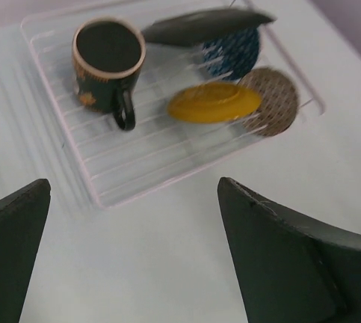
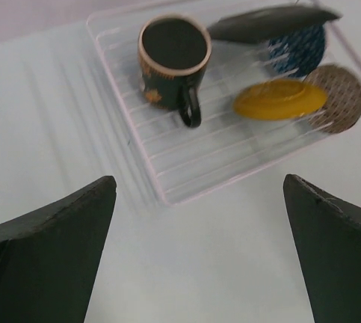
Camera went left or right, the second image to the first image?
Right.
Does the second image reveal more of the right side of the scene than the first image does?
No.
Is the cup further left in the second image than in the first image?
No.
